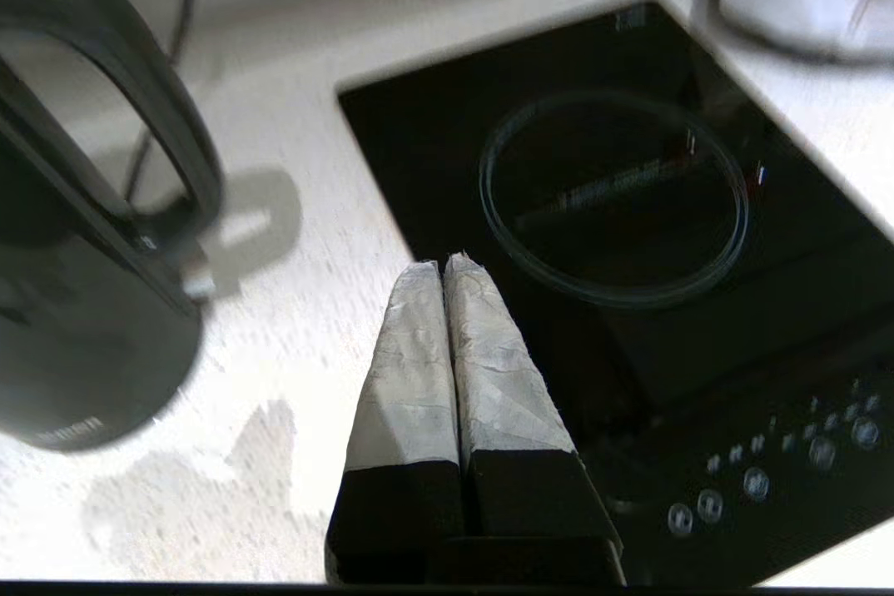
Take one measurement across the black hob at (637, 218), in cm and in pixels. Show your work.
Physical span ~ 41.5 cm
Edges: (519, 40), (847, 535)
Span in pixels = sqrt((847 - 519)**2 + (535 - 40)**2) = 594 px
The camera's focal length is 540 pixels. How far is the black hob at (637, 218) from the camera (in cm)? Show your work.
Distance = focal length * physical span / span in pixels = 540 * 41.5 / 594 = 37.7 cm
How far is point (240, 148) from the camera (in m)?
0.426
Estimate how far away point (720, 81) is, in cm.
44.0
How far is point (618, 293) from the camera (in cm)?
35.4
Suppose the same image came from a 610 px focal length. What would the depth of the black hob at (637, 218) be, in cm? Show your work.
Distance = focal length * physical span / span in pixels = 610 * 41.5 / 594 = 42.6 cm
